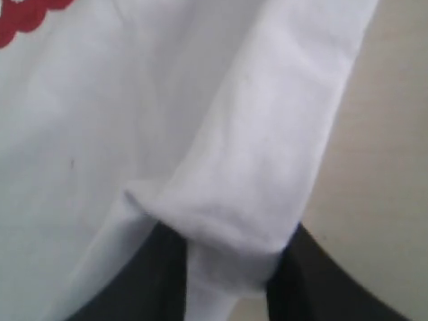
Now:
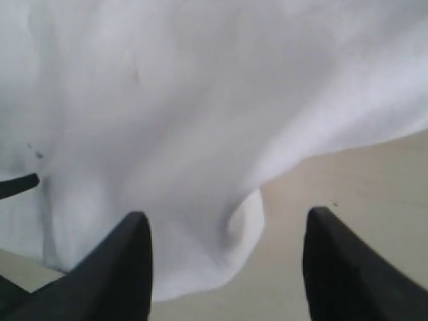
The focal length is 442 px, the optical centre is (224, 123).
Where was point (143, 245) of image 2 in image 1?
on the gripper
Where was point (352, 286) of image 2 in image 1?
on the gripper
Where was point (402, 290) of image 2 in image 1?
on the gripper
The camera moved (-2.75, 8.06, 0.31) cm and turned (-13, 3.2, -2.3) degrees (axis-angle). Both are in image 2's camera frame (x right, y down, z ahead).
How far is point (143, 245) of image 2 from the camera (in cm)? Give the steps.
In image 1: it moves with the camera, so can't triangulate
Estimated depth ≈ 10.7 cm
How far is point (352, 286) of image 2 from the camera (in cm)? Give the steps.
In image 1: it moves with the camera, so can't triangulate
Estimated depth ≈ 8.4 cm
